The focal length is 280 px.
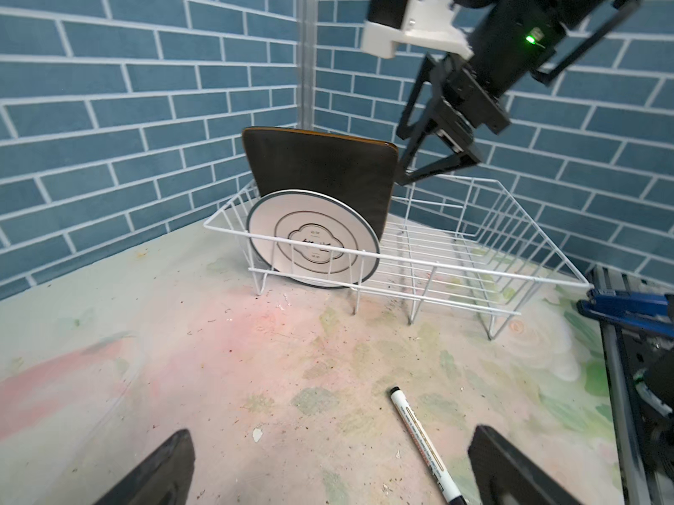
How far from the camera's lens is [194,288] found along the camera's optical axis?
1.398ft

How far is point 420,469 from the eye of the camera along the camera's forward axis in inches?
9.90

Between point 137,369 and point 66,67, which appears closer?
point 137,369

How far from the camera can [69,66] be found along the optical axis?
393mm

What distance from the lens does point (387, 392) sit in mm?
314

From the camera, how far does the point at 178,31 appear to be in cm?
49.3

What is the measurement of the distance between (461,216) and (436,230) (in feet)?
0.214

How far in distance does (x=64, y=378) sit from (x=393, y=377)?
0.368 meters

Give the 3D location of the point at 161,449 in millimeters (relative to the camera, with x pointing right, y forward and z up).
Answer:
(-51, 76, -53)

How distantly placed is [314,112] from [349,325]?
0.597 m

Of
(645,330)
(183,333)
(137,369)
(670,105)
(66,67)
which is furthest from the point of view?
(670,105)

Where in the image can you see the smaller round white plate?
(314,238)

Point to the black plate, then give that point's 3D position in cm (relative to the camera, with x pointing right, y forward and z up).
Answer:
(318,171), at (-2.6, 37.8, 9.7)

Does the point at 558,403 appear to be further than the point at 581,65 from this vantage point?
No

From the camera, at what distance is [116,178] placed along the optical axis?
1.556 ft

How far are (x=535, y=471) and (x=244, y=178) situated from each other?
0.726 meters

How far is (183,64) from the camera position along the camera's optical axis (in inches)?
20.19

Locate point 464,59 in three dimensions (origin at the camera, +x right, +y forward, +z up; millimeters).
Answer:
(98, 234, 139)

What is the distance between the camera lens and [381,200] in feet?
1.297
